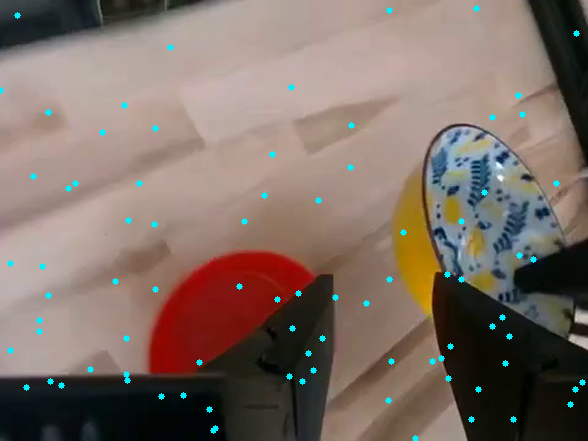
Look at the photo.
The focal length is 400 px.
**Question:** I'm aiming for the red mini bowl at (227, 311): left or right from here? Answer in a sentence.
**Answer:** The answer is left.

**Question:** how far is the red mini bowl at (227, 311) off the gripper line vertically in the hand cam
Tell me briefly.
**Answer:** About 105 mm down.

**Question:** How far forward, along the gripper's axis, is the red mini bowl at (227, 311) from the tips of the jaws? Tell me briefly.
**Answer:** About 149 mm along the axis.

